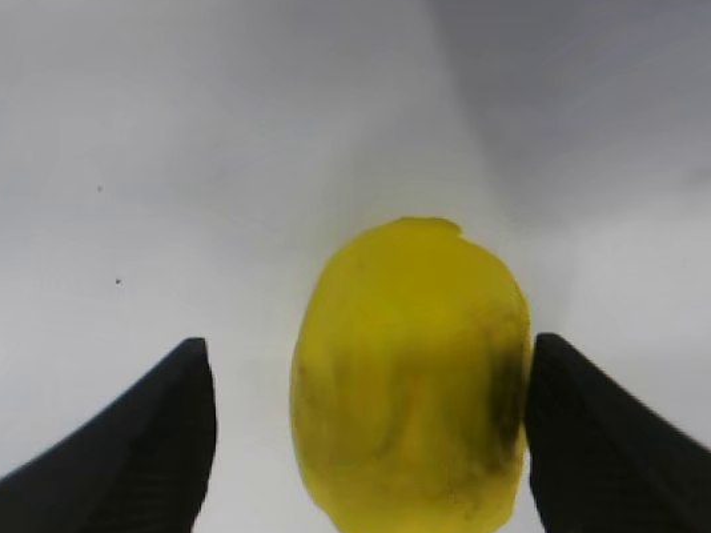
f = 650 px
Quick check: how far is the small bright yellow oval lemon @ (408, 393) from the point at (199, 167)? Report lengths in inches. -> 2.7
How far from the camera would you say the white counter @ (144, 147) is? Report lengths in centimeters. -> 14.3
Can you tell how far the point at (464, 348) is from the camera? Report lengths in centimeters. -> 11.6
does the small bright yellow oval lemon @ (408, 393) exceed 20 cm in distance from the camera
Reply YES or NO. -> NO.
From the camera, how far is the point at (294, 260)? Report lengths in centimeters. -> 14.9
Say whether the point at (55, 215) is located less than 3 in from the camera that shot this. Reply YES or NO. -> NO.
